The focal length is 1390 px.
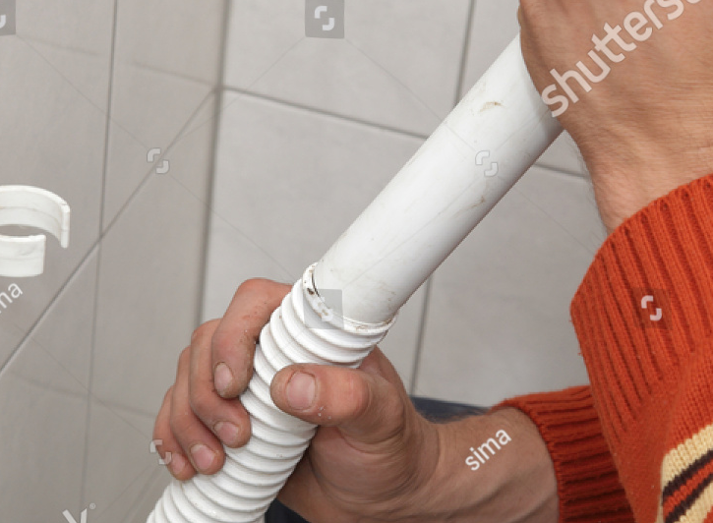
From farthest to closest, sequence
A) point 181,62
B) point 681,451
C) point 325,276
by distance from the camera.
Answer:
point 181,62 > point 325,276 > point 681,451

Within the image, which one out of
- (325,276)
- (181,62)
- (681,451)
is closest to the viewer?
(681,451)

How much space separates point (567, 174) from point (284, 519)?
44 cm

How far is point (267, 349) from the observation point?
0.72m

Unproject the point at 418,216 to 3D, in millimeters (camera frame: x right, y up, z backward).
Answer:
(30, 21, -670)

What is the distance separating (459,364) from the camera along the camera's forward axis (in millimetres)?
1320

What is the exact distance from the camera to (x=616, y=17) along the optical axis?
1.87ft

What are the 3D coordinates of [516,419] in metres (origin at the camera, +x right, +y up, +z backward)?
(0.10, -0.10, -0.90)

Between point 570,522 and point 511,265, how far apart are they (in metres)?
0.43

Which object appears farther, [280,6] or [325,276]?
[280,6]

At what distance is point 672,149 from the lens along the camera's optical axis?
23.3 inches

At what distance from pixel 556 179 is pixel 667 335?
2.11 feet

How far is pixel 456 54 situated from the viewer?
1.20m

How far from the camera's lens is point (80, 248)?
0.99m

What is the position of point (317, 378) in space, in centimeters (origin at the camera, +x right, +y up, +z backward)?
(-2, -6, -70)

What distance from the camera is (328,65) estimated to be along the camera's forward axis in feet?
4.02

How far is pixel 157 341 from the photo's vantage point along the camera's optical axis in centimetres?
125

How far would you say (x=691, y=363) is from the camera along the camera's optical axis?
1.89 feet

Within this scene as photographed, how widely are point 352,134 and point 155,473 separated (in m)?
0.37

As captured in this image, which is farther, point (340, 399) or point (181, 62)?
point (181, 62)

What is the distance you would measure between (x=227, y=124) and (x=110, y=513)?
14.4 inches

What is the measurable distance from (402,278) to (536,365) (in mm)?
635

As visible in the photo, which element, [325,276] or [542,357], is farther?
[542,357]
